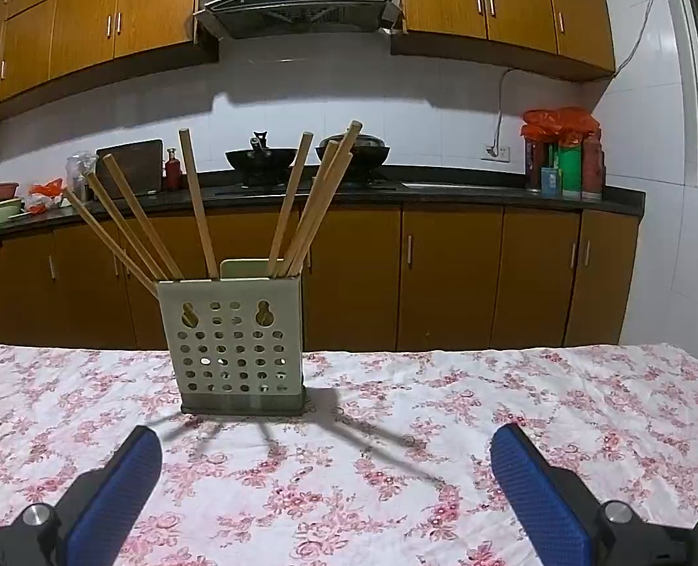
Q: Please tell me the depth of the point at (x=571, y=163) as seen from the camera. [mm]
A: Measured from the camera, the point at (x=571, y=163) is 1783 millimeters away.
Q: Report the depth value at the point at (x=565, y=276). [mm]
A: From where the picture was taken, the point at (x=565, y=276) is about 1596 millimeters away.
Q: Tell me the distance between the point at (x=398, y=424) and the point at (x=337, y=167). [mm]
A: Taking depth into account, the point at (x=398, y=424) and the point at (x=337, y=167) are 247 millimeters apart.
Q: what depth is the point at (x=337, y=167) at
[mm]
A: The camera's distance to the point at (x=337, y=167) comes out to 275 millimeters.
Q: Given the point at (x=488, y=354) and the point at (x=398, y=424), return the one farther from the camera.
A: Depth comparison of the point at (x=488, y=354) and the point at (x=398, y=424): the farther is the point at (x=488, y=354).
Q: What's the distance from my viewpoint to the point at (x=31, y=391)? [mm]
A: The distance between the lens and the point at (x=31, y=391) is 380 millimeters.
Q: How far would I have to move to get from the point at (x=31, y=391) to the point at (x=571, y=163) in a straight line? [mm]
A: The point at (x=571, y=163) lies at a distance from the point at (x=31, y=391) of about 2231 millimeters.
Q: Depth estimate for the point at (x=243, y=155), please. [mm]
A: Looking through the camera, the point at (x=243, y=155) is about 1582 millimeters away.
